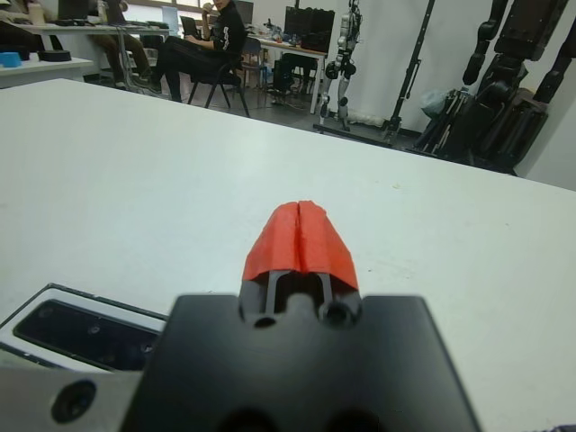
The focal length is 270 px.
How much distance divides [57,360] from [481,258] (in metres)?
0.390

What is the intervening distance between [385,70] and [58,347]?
3695mm

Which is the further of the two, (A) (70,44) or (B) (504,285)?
(A) (70,44)

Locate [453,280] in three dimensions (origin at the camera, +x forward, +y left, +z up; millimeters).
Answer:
(275, -161, -49)

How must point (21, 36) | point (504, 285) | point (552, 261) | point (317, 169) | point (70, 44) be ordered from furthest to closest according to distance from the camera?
point (70, 44) → point (21, 36) → point (317, 169) → point (552, 261) → point (504, 285)

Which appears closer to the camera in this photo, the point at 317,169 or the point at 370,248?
the point at 370,248

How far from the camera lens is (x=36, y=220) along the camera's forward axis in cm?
26.1

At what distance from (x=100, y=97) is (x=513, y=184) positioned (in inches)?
36.34

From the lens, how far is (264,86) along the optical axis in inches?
165.27

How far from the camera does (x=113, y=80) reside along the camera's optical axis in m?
3.203

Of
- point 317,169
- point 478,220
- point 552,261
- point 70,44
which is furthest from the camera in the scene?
point 70,44

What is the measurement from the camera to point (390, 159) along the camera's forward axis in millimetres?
540

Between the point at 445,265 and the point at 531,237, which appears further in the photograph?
the point at 531,237

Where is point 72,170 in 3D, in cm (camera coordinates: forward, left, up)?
(34.6, 29.2, 8.1)

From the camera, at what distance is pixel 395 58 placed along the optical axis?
2993 millimetres

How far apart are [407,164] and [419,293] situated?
355 mm

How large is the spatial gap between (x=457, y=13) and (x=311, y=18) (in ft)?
5.943

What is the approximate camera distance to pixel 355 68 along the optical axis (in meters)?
2.947

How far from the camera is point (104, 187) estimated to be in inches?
12.75

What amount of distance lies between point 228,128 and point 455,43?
3.366 m

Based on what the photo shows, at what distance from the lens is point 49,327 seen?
16.1cm

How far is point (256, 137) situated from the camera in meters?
0.544

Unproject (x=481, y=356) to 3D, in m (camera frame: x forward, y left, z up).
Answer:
(0.208, -0.145, -0.097)
